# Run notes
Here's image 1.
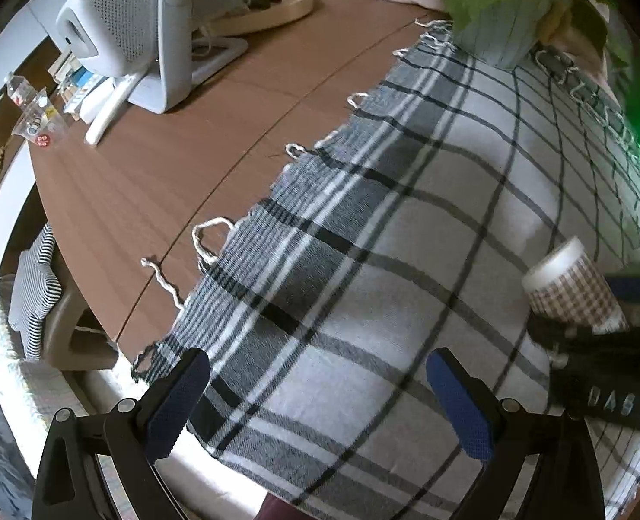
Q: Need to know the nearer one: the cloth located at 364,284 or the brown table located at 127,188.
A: the cloth
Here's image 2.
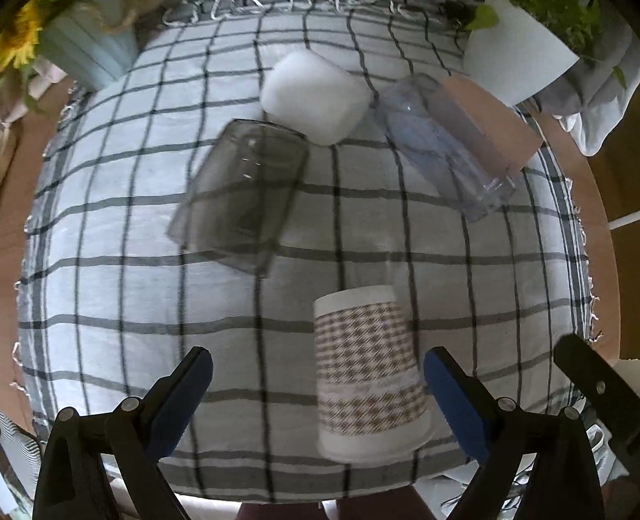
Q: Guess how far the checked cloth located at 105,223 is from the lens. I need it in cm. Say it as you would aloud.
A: eighteen centimetres
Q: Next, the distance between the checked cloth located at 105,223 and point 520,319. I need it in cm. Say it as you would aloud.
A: forty centimetres
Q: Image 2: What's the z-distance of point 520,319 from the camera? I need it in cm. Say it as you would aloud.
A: twenty centimetres
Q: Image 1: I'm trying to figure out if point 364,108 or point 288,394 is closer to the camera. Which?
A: point 288,394
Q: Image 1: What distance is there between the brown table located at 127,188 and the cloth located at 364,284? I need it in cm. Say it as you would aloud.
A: twenty-two centimetres
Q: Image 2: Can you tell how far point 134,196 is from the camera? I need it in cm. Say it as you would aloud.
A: nineteen centimetres
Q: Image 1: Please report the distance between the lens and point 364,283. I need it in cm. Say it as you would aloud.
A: fifteen centimetres
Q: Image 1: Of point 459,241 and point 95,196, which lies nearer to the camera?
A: point 459,241
